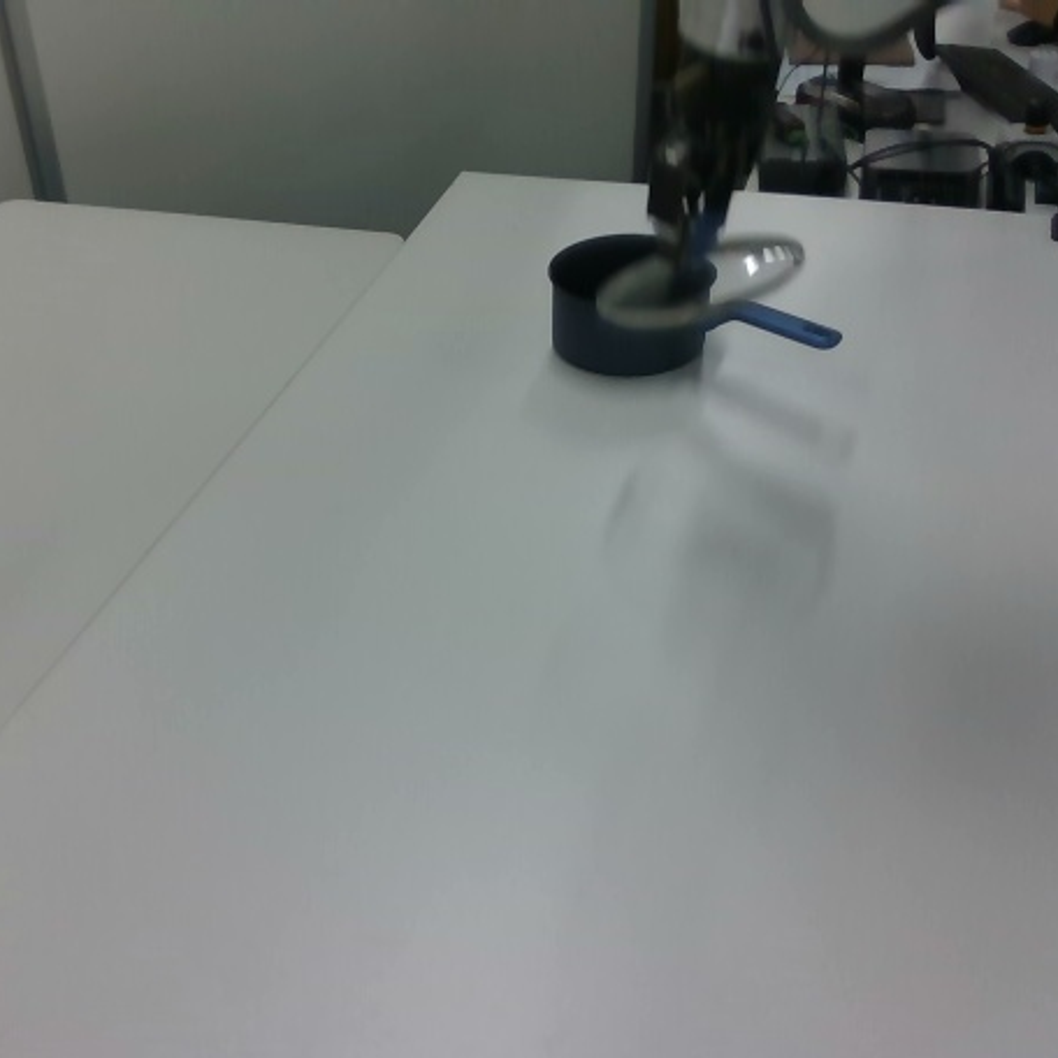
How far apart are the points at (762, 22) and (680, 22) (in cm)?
6.6
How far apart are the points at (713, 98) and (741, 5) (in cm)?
7.5
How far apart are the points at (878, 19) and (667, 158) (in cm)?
21.8
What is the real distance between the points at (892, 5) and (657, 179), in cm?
24.7
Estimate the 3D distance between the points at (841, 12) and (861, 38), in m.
0.02
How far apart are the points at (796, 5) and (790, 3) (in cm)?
0.7
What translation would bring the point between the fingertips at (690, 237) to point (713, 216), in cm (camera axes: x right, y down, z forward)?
2.2, -2.0, 1.2
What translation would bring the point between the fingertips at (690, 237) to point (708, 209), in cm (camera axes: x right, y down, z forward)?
1.8, -2.6, 1.1
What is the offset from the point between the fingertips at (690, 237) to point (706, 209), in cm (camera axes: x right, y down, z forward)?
1.7, -2.6, 1.3
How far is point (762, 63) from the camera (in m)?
1.05
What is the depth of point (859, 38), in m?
0.90
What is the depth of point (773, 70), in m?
1.05
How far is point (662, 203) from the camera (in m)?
1.12
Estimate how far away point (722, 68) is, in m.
1.04
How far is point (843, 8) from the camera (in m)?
0.88
